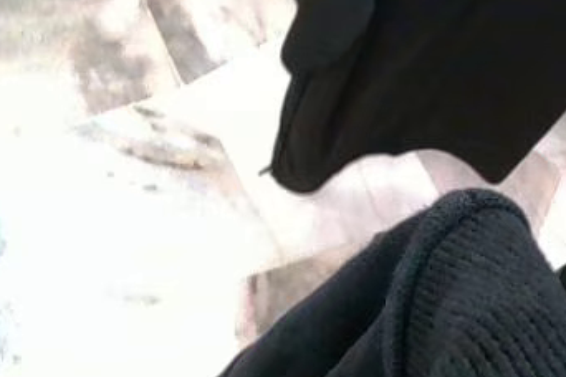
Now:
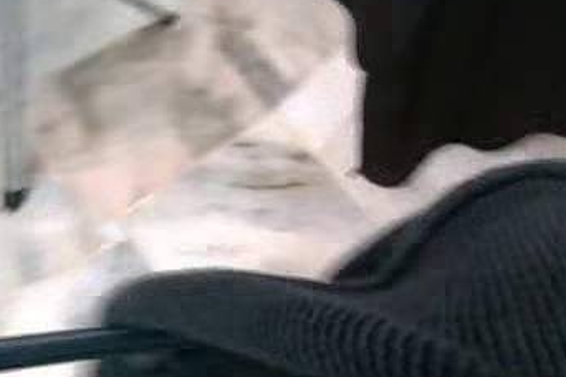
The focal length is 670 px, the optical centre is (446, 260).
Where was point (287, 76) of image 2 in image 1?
[214, 54]
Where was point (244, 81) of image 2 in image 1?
[166, 47]
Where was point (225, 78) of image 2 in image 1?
[146, 38]
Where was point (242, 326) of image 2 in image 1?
on the gripper
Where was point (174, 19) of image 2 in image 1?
out of view
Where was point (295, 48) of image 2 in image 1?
[231, 28]
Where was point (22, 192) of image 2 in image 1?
out of view
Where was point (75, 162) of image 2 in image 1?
out of view
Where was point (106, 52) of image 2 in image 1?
out of view
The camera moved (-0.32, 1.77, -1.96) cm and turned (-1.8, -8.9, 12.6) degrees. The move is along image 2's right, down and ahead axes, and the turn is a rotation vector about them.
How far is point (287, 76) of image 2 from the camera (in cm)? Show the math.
Same point in image 1: (214, 54)
Lens distortion: small
With the camera's turn undone = (214, 54) rotated by (1.8, 8.9, -12.6) degrees = (284, 83)
Disparity in y = 83 - 76 = 7 px, too small to triangulate
Depth ~ 114.5 cm
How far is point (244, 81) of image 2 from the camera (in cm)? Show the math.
Same point in image 1: (166, 47)
Lens distortion: small
With the camera's turn undone = (166, 47) rotated by (1.8, 8.9, -12.6) degrees = (240, 89)
Disparity in y = 89 - 81 = 8 px, too small to triangulate
Depth ~ 112.4 cm
